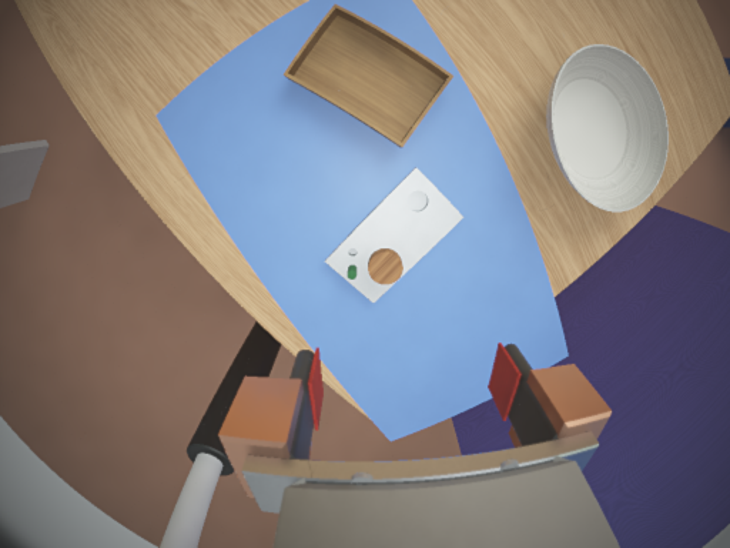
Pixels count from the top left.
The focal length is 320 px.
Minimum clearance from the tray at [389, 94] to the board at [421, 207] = 0.02 meters
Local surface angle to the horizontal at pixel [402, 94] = 0 deg
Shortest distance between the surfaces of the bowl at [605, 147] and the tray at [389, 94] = 0.09 meters
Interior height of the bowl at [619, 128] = 0.04 meters
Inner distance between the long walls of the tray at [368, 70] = 0.08 meters
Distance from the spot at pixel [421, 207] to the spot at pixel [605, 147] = 0.23 meters
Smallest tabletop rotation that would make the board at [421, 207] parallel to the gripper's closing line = 46 deg
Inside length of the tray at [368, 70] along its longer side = 0.12 meters
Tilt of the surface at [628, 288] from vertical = 0 deg
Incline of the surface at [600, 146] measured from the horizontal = 0 deg
